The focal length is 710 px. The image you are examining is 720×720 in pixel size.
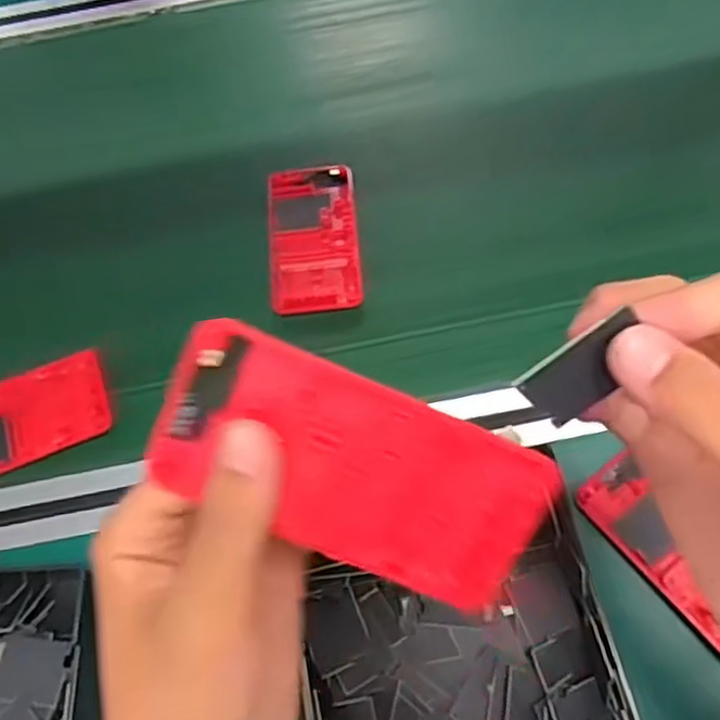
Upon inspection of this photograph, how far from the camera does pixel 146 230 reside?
1161 millimetres

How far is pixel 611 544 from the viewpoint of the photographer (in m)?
0.41

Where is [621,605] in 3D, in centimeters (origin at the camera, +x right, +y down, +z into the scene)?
(15.3, 14.3, 41.5)

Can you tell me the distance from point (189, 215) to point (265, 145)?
0.17 meters

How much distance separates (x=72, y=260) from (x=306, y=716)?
0.94 m

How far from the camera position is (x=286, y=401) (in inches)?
8.76

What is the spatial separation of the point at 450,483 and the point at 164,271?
40.73 inches

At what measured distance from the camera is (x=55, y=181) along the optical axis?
3.396 ft

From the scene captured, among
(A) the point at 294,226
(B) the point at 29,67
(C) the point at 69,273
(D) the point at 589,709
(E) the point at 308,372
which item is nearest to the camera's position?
(E) the point at 308,372

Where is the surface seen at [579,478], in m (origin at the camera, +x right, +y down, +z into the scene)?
(0.130, 0.071, 0.423)

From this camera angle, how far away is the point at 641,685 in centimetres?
40.7

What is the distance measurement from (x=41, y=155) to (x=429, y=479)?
37.84 inches

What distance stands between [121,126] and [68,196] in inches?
5.35

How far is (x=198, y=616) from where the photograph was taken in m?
0.21

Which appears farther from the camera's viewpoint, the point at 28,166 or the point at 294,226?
the point at 28,166

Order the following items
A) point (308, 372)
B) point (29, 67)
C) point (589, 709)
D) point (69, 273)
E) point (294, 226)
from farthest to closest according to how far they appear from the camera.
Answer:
point (69, 273)
point (29, 67)
point (294, 226)
point (589, 709)
point (308, 372)

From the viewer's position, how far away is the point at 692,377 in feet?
0.68

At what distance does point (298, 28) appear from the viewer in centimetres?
111.1

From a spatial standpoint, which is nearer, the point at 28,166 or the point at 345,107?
the point at 28,166

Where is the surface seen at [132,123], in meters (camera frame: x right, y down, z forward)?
(-0.352, -0.367, 1.104)

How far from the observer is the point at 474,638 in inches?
14.61

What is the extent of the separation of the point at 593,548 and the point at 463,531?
210 millimetres

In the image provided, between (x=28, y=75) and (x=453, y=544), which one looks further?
(x=28, y=75)
